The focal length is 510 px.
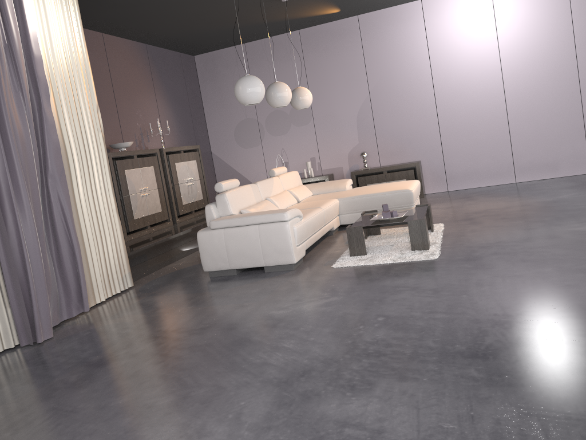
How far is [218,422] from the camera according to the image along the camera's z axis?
2.08 meters

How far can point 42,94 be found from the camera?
393 centimetres

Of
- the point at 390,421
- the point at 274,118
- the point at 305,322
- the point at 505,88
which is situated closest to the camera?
the point at 390,421

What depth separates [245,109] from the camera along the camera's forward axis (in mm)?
8923

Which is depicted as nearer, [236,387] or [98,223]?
[236,387]

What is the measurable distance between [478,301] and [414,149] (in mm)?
5400

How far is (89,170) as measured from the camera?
4.54m

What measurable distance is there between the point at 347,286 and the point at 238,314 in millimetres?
815

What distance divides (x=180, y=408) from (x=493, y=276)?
7.21ft

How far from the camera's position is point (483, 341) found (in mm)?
2427

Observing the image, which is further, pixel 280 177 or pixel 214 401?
pixel 280 177

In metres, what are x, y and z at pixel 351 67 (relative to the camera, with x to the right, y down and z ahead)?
(0.95, -2.08, 8.26)

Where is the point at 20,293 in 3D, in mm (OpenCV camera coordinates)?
(-1875, 678, 3486)

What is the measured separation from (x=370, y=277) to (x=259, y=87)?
2179 mm

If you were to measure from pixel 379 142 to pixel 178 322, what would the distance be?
5.53 metres

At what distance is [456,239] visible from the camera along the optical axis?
4.63m

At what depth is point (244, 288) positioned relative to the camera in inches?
164

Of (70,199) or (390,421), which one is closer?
(390,421)

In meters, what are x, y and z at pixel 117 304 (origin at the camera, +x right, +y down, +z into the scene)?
(-1.50, 0.94, 4.33)

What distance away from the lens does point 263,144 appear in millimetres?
8910

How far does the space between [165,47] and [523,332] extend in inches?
281

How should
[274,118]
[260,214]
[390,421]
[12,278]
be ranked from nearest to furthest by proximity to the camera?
[390,421] → [12,278] → [260,214] → [274,118]

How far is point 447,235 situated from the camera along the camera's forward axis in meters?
4.88
